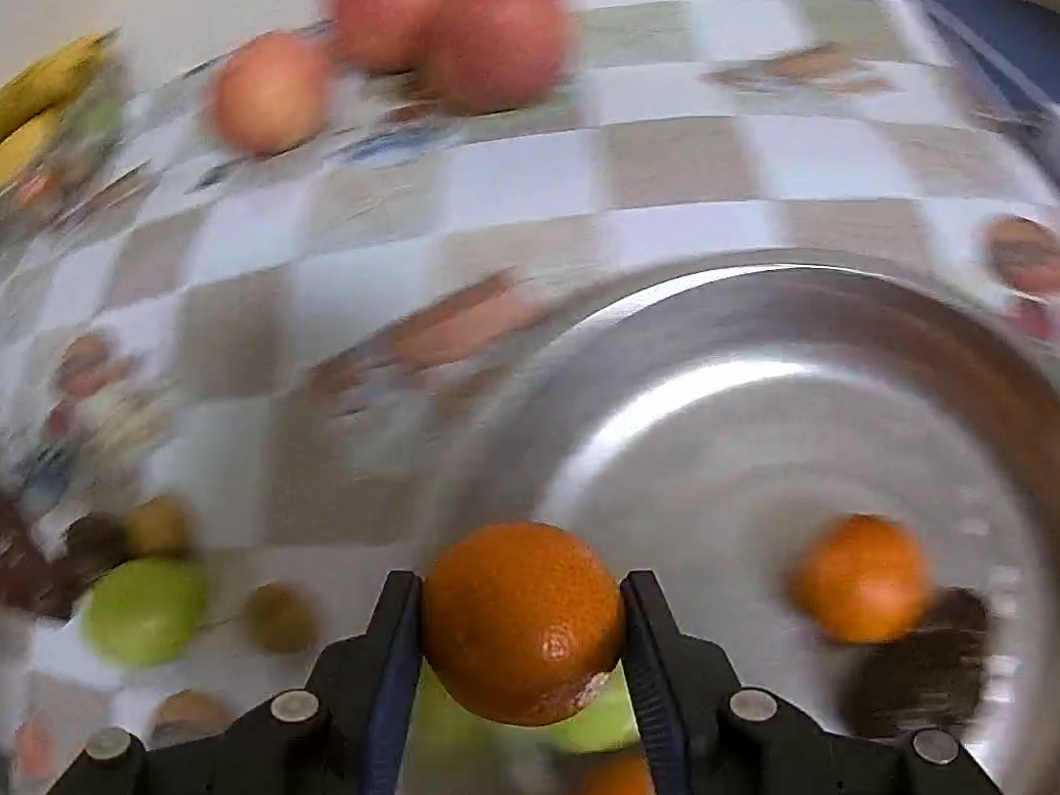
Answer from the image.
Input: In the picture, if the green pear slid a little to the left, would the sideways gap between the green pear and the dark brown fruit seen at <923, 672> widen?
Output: yes
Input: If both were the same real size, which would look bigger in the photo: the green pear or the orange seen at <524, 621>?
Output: the orange
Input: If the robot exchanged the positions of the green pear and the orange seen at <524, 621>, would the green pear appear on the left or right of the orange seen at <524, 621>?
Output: right
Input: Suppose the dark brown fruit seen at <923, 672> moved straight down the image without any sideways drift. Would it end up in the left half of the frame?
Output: no
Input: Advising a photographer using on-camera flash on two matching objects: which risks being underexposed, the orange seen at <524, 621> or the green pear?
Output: the green pear
